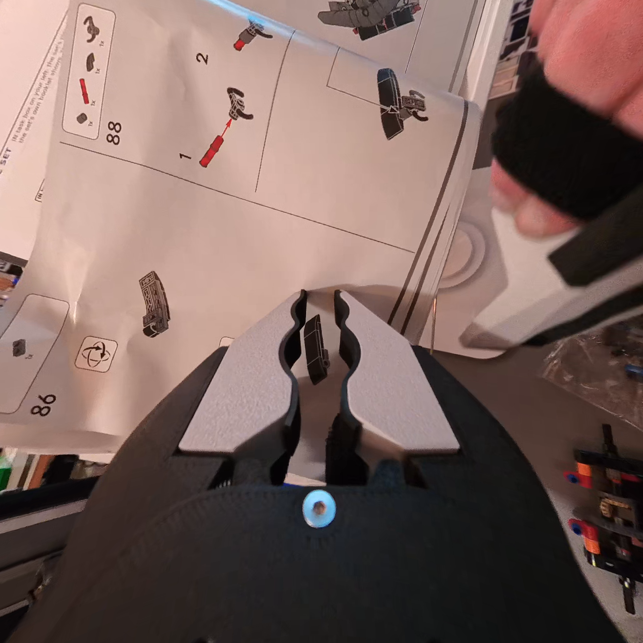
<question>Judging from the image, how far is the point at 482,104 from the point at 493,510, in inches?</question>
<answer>8.2</answer>
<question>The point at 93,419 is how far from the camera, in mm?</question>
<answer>136</answer>
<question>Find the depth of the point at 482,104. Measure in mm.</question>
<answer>161</answer>
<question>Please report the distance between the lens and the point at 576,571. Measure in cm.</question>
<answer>4.5</answer>
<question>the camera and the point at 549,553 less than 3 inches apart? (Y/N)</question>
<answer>Y</answer>
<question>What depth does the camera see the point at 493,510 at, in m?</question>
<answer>0.052</answer>
